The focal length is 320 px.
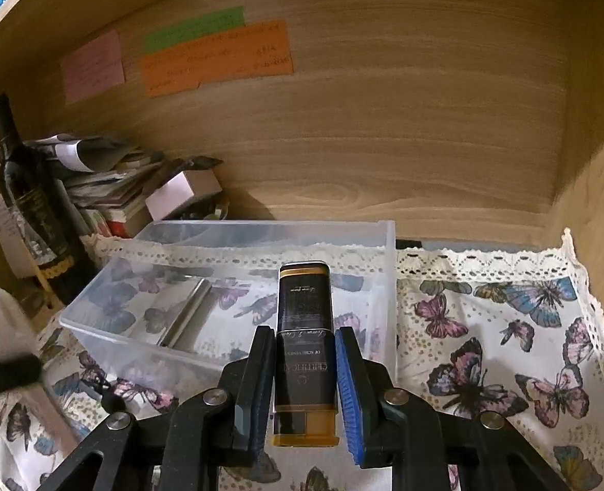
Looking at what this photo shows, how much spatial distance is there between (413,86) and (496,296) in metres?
0.232

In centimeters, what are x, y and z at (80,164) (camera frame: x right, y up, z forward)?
(-26.1, 9.9, 30.1)

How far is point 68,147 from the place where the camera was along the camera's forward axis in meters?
0.283

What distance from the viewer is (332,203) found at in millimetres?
393

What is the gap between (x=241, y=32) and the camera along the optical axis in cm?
29.3

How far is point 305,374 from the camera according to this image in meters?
0.107

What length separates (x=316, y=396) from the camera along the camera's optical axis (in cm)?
10.3

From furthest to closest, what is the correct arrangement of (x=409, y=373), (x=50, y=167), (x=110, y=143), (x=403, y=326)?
(x=110, y=143) > (x=50, y=167) > (x=403, y=326) > (x=409, y=373)

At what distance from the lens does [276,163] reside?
0.380 meters

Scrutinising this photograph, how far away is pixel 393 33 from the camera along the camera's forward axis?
0.263m

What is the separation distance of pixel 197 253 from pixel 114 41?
0.328 metres

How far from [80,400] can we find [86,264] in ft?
0.660

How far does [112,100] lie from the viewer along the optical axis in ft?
1.211

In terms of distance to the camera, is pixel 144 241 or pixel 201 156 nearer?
pixel 144 241

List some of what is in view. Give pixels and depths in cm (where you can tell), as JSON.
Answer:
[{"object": "dark wine bottle", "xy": [29, 197]}, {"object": "back panel", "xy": [412, 99], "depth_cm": 29.9}]

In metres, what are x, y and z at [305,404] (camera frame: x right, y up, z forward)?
(0.001, -0.055, 0.101)

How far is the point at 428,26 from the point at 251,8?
0.187m

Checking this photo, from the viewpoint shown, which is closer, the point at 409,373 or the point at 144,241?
the point at 409,373
